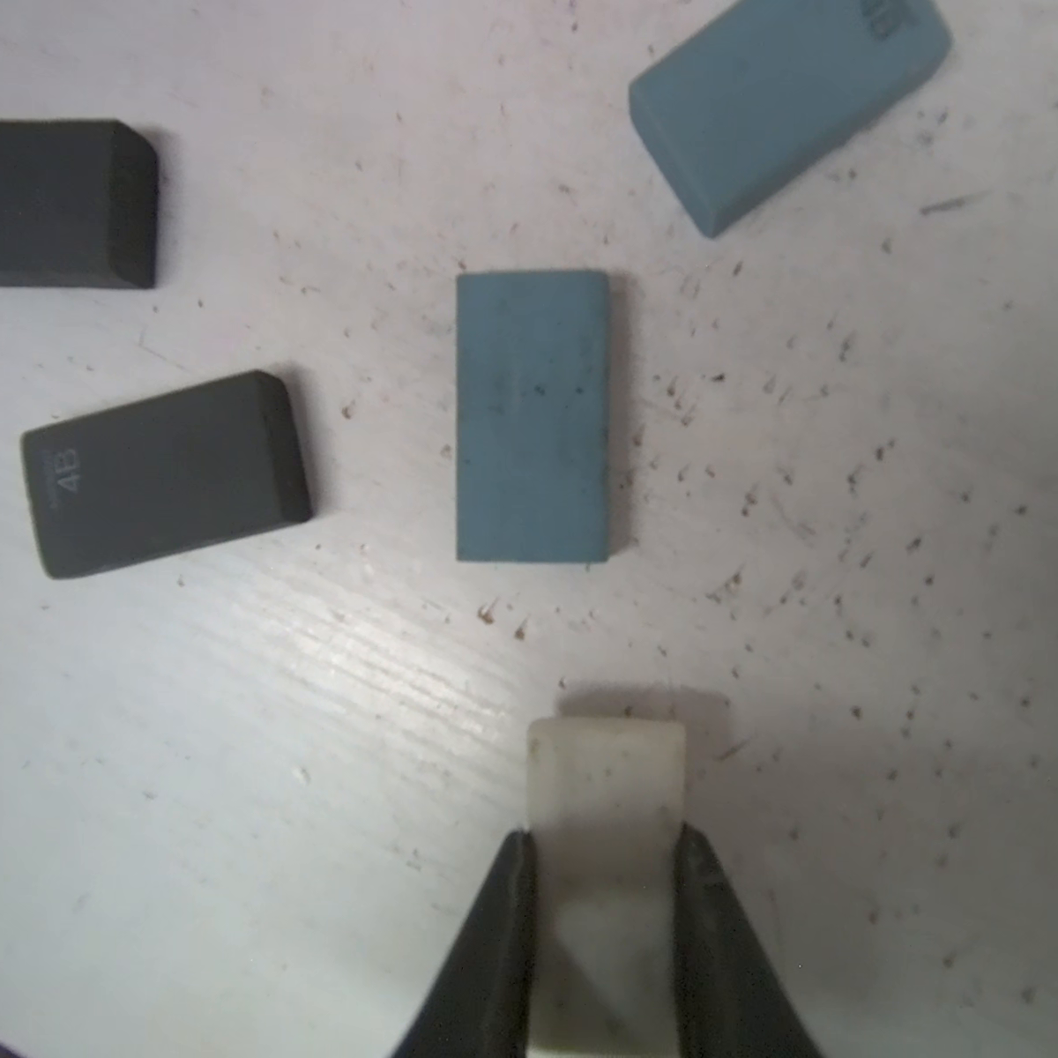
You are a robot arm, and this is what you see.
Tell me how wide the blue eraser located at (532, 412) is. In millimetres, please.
Something like 25mm.
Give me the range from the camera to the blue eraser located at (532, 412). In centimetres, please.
It's about 9.5cm away.
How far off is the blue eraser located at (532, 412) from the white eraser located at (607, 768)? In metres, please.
It's about 0.054m.
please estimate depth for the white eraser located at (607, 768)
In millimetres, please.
About 93mm.
